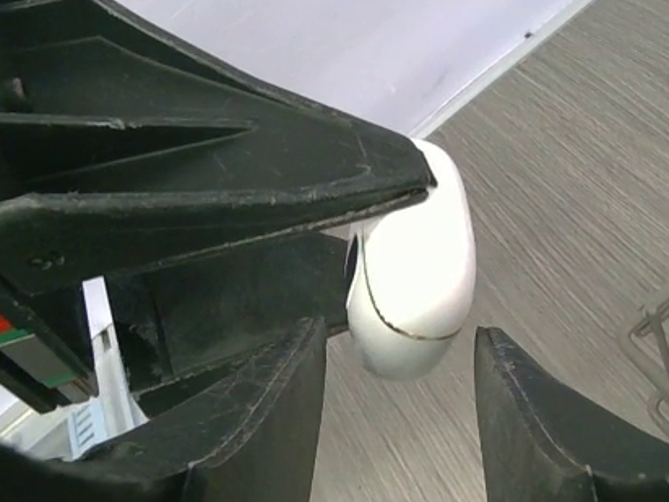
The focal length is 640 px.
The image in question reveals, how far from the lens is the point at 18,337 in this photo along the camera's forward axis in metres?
0.129

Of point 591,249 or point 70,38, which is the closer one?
point 70,38

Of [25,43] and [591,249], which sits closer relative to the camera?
[25,43]

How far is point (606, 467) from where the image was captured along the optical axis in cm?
6.4

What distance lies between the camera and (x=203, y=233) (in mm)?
118

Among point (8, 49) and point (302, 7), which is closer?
point (8, 49)

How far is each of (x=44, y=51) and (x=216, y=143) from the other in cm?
4.5

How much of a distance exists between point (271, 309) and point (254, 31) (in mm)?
373

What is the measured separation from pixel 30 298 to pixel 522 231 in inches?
13.91

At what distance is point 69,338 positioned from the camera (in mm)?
139

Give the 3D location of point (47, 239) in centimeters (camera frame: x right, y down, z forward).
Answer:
(-4.6, -0.2, 10.8)

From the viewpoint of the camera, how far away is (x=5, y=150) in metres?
0.118

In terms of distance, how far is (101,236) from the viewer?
0.111m

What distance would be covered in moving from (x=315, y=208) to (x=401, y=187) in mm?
18

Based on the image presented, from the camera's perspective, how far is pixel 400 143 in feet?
0.430

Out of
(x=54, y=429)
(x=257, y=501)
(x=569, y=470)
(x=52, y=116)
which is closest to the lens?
(x=569, y=470)

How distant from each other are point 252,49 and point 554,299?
11.60 inches

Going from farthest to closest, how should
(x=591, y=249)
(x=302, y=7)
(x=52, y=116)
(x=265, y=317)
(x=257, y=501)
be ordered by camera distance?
(x=302, y=7), (x=591, y=249), (x=265, y=317), (x=52, y=116), (x=257, y=501)

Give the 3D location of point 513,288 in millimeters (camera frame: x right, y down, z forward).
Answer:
(118, 24, 406)

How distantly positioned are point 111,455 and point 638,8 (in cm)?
51.5

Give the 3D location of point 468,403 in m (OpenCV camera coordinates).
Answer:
(0.083, 0.094, 0.384)

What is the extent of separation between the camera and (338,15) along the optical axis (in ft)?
1.665

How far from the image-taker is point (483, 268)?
1.402 ft
